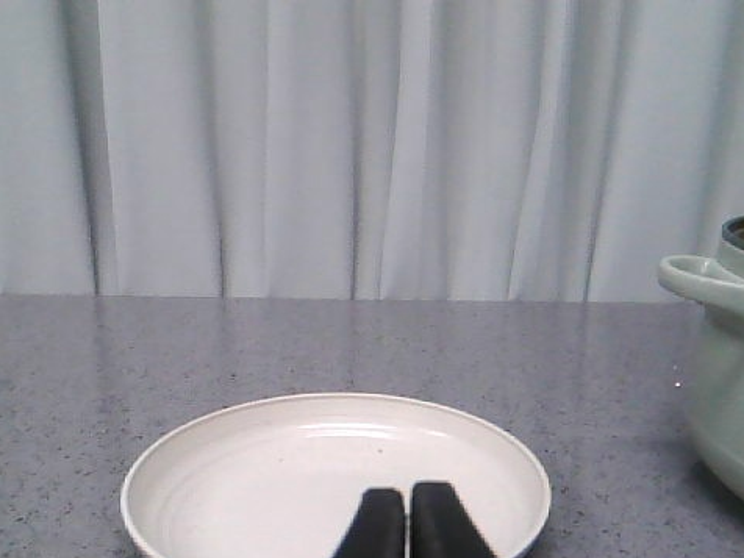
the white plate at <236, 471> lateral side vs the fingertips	Left
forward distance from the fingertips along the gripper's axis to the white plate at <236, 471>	25.1 centimeters
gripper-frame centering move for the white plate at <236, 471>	Left 8.0 centimeters; down 13.8 centimeters
